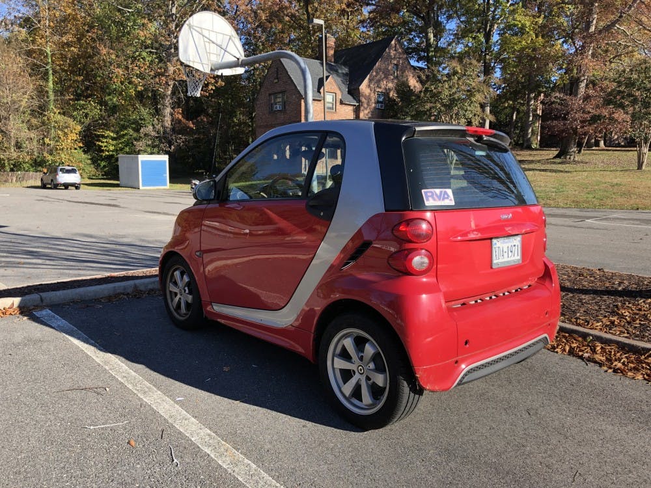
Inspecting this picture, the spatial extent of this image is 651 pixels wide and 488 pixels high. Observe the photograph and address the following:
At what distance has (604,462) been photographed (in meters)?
2.77

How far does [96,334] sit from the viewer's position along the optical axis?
4.84 meters

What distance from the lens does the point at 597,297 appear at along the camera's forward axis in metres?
5.55

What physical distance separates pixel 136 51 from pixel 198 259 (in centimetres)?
4380

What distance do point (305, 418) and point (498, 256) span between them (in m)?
1.64

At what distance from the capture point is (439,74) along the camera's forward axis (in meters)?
33.8

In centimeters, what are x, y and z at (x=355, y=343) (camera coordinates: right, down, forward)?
(19, 63, 317)

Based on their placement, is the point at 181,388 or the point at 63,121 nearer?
the point at 181,388

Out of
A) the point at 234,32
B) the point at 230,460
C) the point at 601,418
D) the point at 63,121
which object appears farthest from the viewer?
the point at 63,121

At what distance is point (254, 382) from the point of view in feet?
12.5

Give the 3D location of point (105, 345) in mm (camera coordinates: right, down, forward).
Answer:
(-2003, 920, 4559)

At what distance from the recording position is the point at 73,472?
8.75 ft

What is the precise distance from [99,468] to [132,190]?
114 ft

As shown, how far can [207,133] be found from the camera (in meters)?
50.4

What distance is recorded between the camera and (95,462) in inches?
108

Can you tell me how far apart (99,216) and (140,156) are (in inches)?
893

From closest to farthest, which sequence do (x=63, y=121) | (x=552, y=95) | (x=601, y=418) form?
1. (x=601, y=418)
2. (x=552, y=95)
3. (x=63, y=121)

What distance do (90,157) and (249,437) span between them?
5082cm

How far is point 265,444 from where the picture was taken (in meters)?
2.95

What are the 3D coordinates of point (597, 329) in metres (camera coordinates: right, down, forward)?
(2.50, 0.79, 4.61)

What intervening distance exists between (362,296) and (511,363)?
111cm

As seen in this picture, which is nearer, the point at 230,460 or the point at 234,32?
the point at 230,460

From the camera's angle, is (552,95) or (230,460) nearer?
(230,460)
